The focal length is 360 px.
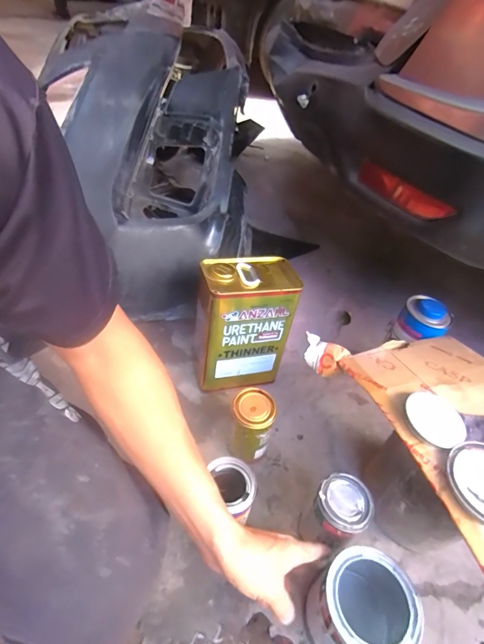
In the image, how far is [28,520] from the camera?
32.4 cm

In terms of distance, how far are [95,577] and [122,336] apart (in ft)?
0.715

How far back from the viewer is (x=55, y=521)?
1.076 ft

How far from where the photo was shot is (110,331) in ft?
1.206

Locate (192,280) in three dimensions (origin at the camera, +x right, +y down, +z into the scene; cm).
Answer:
(-10.5, -8.8, 77.1)

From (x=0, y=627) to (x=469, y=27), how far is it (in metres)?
1.157

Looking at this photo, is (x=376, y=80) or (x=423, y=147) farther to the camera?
(x=376, y=80)

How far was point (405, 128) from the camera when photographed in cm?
48.2

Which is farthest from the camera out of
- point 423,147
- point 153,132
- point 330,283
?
point 330,283

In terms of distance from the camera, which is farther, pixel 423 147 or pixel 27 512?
pixel 423 147

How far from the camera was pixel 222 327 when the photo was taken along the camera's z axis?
2.024 ft

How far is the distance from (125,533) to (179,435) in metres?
0.101

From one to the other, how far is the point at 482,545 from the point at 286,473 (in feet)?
0.974

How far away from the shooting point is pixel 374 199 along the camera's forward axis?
1.909 ft

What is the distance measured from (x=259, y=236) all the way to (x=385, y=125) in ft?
1.798

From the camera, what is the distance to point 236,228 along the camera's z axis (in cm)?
79.4

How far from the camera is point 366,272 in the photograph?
108.8cm

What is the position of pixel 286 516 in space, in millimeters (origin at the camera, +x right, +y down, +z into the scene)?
(69, 301, 557)

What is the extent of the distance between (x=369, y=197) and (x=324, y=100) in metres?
0.215

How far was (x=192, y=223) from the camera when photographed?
756 millimetres

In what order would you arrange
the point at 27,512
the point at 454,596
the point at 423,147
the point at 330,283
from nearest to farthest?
the point at 27,512 → the point at 423,147 → the point at 454,596 → the point at 330,283

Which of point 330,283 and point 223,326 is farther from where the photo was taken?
point 330,283

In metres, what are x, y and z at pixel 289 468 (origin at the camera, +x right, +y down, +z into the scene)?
(0.082, 0.255, 0.628)
